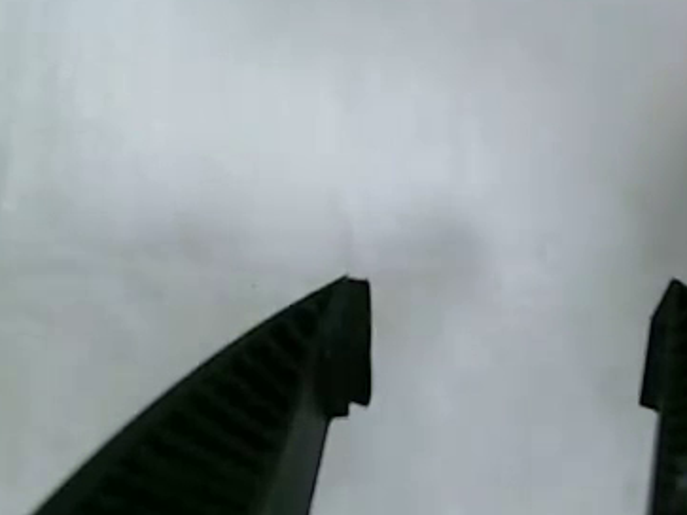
Between the surface at 135,40 and the surface at 286,481, the object deeper in the scene is the surface at 135,40.
From the lens, the surface at 260,408 is about 11 cm away.
The distance between the lens and the surface at 638,154 is 17 cm.
